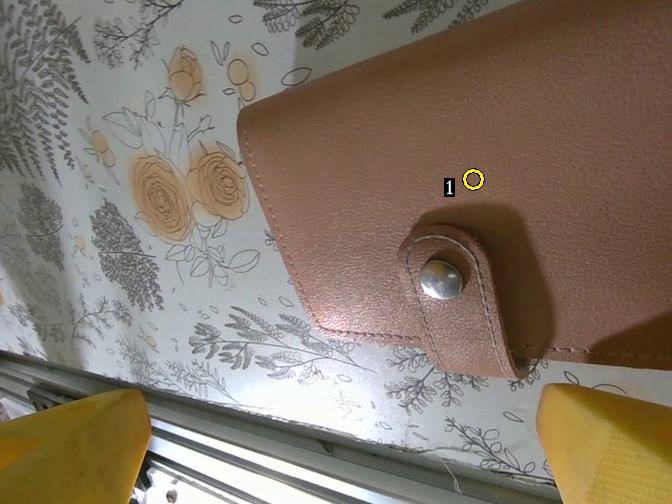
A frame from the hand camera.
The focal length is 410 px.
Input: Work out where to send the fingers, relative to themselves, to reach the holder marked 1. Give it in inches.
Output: 1.1 inches to the right, 1.9 inches up and 0.5 inches forward in the gripper frame.
